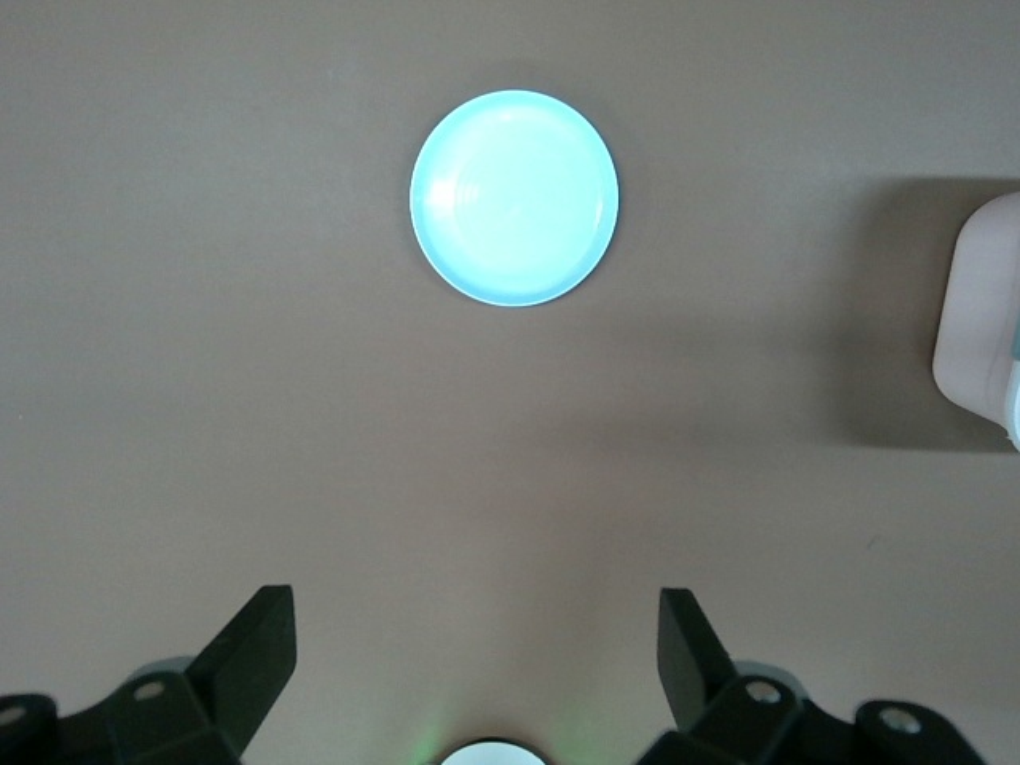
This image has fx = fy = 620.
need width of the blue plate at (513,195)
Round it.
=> 0.19 m
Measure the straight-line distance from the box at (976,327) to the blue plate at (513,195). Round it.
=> 0.41 m
